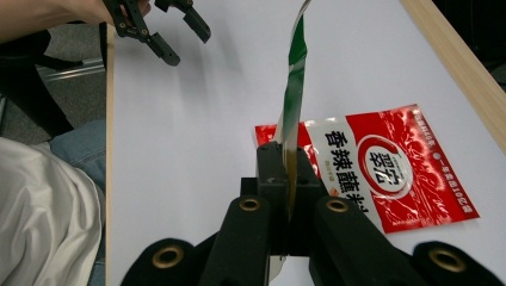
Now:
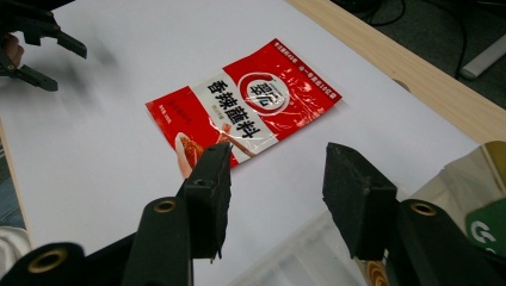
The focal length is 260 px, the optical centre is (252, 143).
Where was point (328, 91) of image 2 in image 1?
[463, 200]
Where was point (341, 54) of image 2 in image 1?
[489, 155]
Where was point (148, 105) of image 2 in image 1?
[258, 129]
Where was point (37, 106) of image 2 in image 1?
[149, 79]
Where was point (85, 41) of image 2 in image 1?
[211, 24]
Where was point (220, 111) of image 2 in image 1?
[331, 170]
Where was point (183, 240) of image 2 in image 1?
on the gripper
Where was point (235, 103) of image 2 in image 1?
[350, 166]
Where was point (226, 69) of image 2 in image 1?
[349, 119]
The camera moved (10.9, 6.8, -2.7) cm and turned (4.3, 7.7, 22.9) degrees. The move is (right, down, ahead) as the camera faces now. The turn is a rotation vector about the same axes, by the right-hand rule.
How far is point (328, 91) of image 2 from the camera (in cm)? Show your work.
Match in image 1: (463, 200)
Lens distortion: small
Corrected for the turn = (463, 200) rotated by (-4.3, -7.7, -22.9) degrees = (421, 141)
Parallax in x = 421 - 328 = 93 px
Pixels from centre = 421 - 252 = 169 px
Depth = (focal length × move right - pixels from centre × move ahead) / parallax = (260 × 10.9 - 169 × (-2.7)) / 93 = (2834 - (-456.3)) / 93 = 3290.3 / 93 = 35.4 cm
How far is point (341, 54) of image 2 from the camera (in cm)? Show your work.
Match in image 1: (489, 155)
Lens distortion: small
Corrected for the turn = (489, 155) rotated by (-4.3, -7.7, -22.9) degrees = (423, 95)
Parallax in x = 423 - 341 = 82 px
Pixels from centre = 423 - 252 = 171 px
Depth = (focal length × move right - pixels from centre × move ahead) / parallax = (260 × 10.9 - 171 × (-2.7)) / 82 = (2834 - (-461.7)) / 82 = 3295.7 / 82 = 40.2 cm
